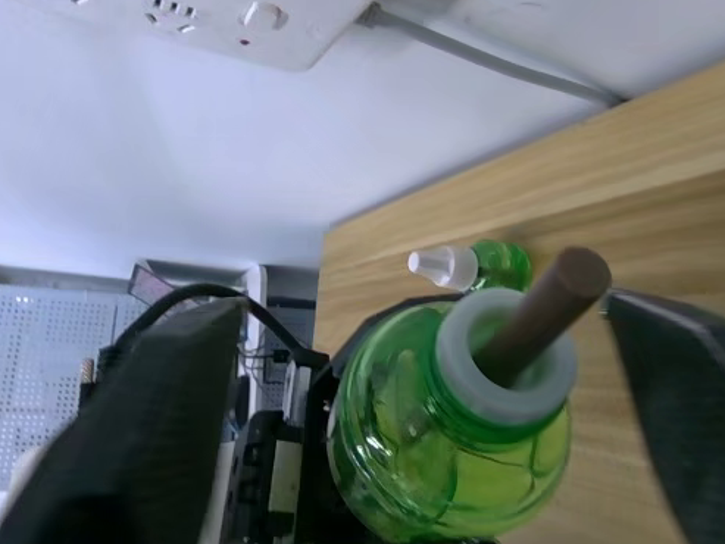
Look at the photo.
Is the camera more than 50 centimeters away from the spot at (x=347, y=74)? -> No
Camera distance of the spot at (x=525, y=390) in centimetres? Leave out the unit. -> 8.7
From where this photo was taken, how far away is the spot at (x=538, y=106) in centimetres? Leave out the unit. -> 35.4
Camera-to-spot at (x=491, y=413) range in centimetres? Leave out the unit. -> 8.6
